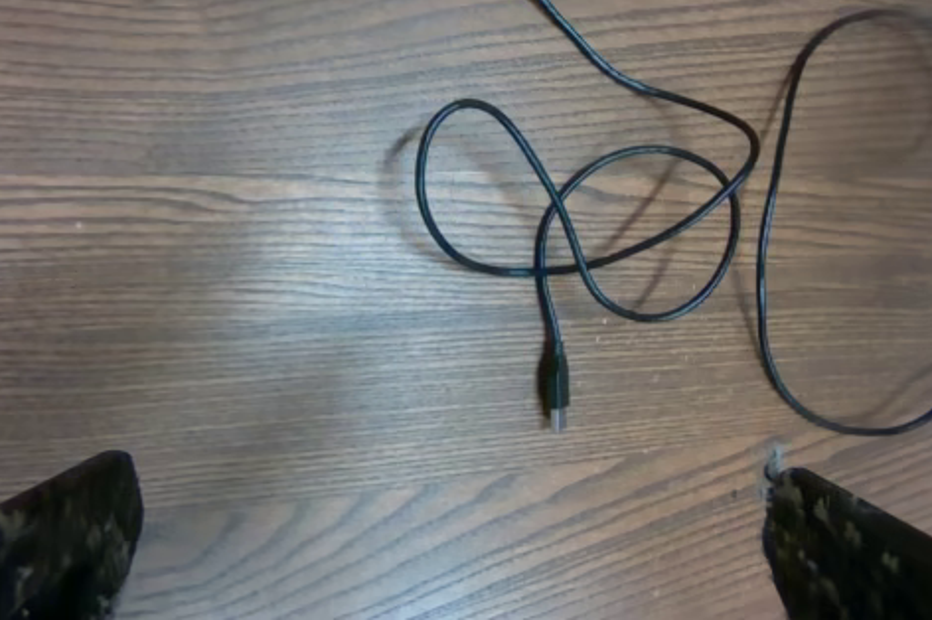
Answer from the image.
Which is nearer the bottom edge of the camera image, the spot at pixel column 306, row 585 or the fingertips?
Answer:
the spot at pixel column 306, row 585
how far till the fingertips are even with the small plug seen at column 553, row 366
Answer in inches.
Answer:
8.8 inches
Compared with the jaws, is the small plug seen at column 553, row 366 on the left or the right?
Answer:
right
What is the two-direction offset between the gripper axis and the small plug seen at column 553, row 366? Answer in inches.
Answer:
right: 2.0 inches / down: 5.2 inches
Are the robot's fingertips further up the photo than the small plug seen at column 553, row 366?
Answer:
no
